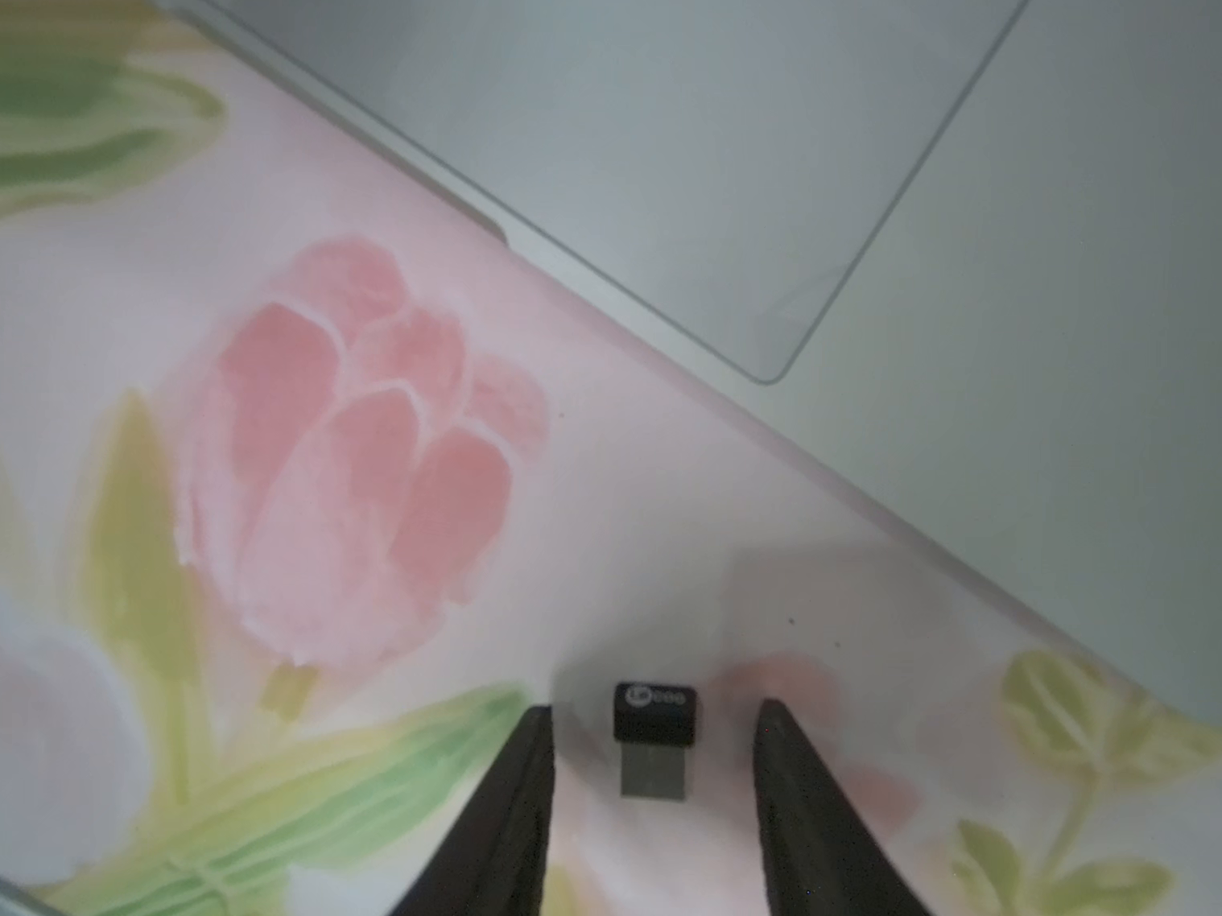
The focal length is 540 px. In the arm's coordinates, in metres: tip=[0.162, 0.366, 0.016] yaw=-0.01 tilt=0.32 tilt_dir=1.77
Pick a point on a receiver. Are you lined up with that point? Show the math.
Receiver: at (653, 712)
Going straight down, the gripper lands at: (652, 735)
Offset right in the image ≈ 0.000 m
Offset up in the image ≈ 0.004 m
Image right, in the arm's axes = (cos(yaw), sin(yaw)) = (cos(-0.01), sin(-0.01)) = (1.000, -0.010)
Image up, in the arm's axes = (-sin(yaw), cos(yaw)) = (0.010, 1.000)
Move = offset right × image right + offset up × image up = 0.000 × (1.000, -0.010) + 0.004 × (0.010, 1.000) = (0.000, 0.004) m
New position = tip + move = (0.162, 0.366) + (0.000, 0.004) = (0.162, 0.370) m
Distance to move = √(0.000² + 0.004²) = 0.004 m
Lined up (within 0.02 m)? 0.004 < 0.02, so yes
